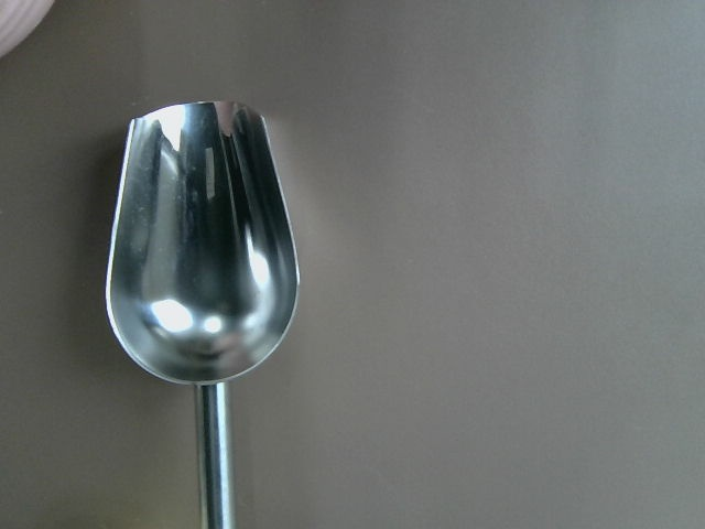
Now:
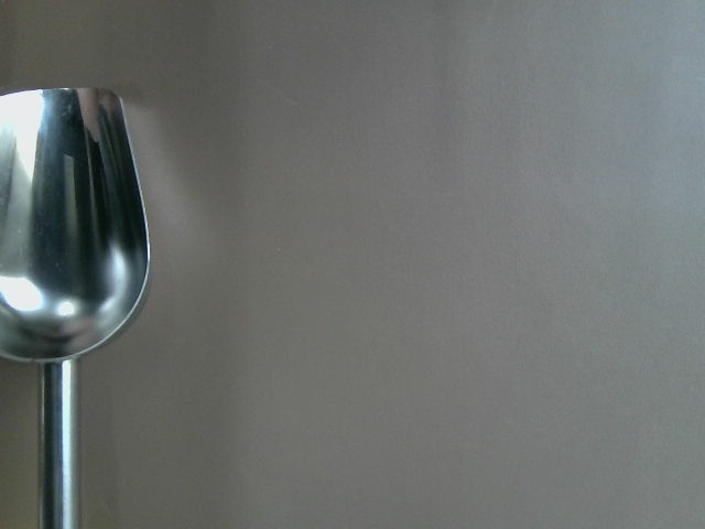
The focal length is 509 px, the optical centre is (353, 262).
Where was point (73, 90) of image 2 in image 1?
[208, 104]
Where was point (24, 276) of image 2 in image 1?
[171, 295]
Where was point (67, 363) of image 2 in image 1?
[222, 384]
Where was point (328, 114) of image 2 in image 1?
[465, 120]
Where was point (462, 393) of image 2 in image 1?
[593, 401]
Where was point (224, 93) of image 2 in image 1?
[357, 101]
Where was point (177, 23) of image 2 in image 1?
[309, 28]
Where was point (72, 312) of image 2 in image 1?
[218, 328]
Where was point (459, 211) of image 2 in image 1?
[599, 218]
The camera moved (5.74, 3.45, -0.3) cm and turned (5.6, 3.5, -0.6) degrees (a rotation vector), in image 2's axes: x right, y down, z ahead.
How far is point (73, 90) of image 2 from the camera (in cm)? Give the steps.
In image 1: (208, 104)
Lens distortion: small
Corrected for the turn = (208, 104) rotated by (-5.6, -3.5, 0.6) degrees = (179, 153)
Parallax in x = 179 - 73 = 106 px
Pixels from centre = 179 - 353 = -174 px
Depth = (focal length × move right - pixels from centre × move ahead) / parallax = (509 × 5.74 - (-174) × (-0.3)) / 106 = (2921.66 - 52.2) / 106 = 2869.46 / 106 = 27.1 cm
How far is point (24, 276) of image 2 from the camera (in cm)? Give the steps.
In image 1: (171, 295)
Lens distortion: small
Corrected for the turn = (171, 295) rotated by (-5.6, -3.5, 0.6) degrees = (132, 345)
Parallax in x = 132 - 24 = 108 px
Pixels from centre = 132 - 353 = -221 px
Depth = (focal length × move right - pixels from centre × move ahead) / parallax = (509 × 5.74 - (-221) × (-0.3)) / 108 = (2921.66 - 66.3) / 108 = 2855.36 / 108 = 26.4 cm
